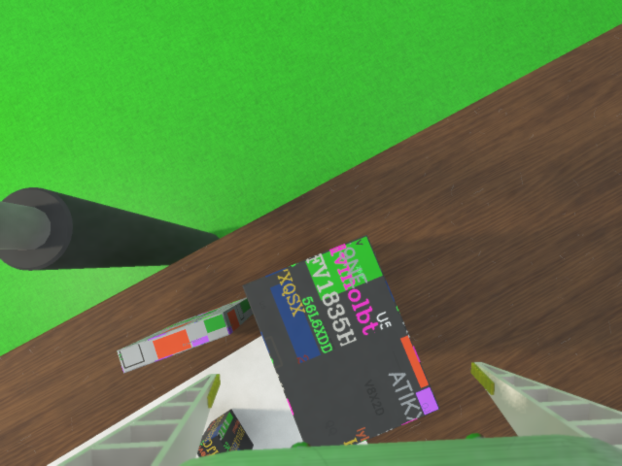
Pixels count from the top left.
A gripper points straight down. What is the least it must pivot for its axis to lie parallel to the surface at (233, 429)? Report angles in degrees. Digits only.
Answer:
0
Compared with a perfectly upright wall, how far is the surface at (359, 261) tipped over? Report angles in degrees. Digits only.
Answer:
90
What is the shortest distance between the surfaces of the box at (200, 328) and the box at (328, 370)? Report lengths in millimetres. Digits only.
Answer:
37
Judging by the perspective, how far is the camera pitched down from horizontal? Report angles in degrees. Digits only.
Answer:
86
